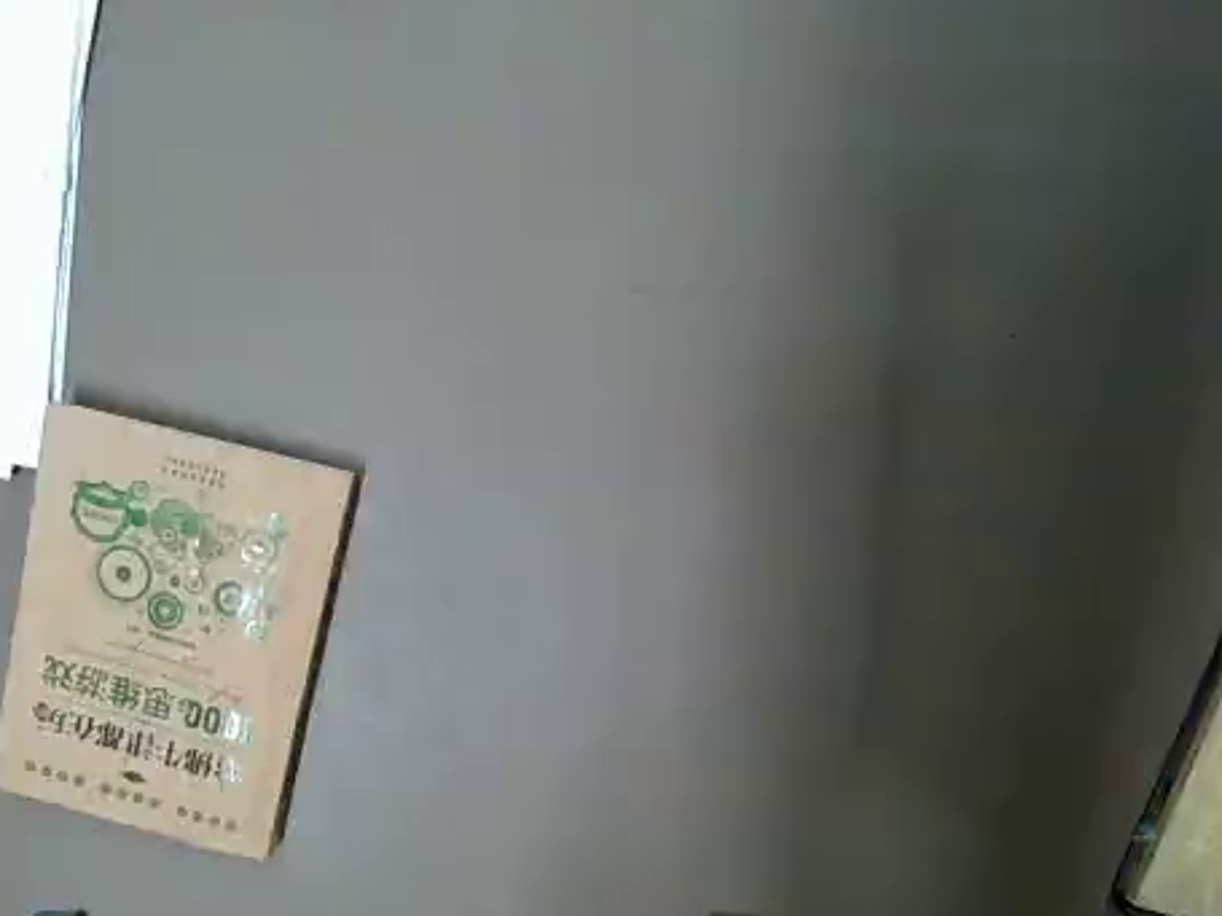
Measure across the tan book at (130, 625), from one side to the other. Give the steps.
Real size: about 17.2 cm
Edge pixels: (20, 602), (311, 663)
Apparent size = sqrt((311 - 20)^2 + (663 - 602)^2) = 297 px
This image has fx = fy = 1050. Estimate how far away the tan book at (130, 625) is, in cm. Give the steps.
Depth = focal length * real size / apparent size = 1050 * 17.2 / 297 = 60.8 cm
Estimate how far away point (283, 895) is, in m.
0.623
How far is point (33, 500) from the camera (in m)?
0.579
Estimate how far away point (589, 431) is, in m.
0.556
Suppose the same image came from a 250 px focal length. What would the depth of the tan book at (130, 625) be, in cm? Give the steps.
Depth = focal length * real size / apparent size = 250 * 17.2 / 297 = 14.5 cm
